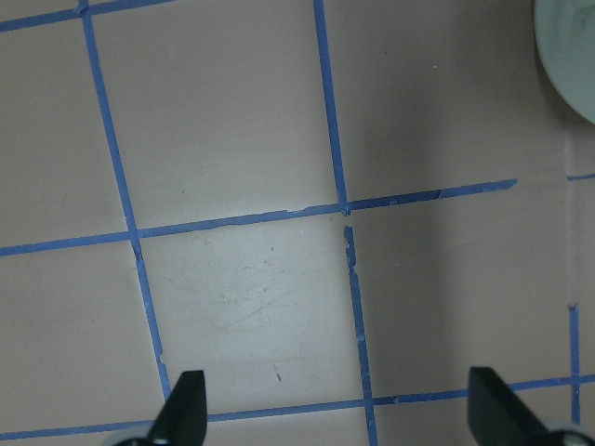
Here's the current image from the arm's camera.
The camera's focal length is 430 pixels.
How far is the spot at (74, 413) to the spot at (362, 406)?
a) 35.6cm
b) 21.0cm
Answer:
a
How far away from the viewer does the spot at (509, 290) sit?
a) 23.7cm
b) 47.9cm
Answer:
b
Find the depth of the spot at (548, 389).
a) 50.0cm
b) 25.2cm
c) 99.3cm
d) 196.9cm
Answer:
a
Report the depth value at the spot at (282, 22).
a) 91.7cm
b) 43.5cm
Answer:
b
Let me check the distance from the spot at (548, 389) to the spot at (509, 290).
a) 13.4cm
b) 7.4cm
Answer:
a
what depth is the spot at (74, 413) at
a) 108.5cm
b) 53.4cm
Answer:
b
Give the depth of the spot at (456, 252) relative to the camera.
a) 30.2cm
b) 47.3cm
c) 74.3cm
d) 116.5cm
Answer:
b
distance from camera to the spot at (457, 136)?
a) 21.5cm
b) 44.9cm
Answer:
b
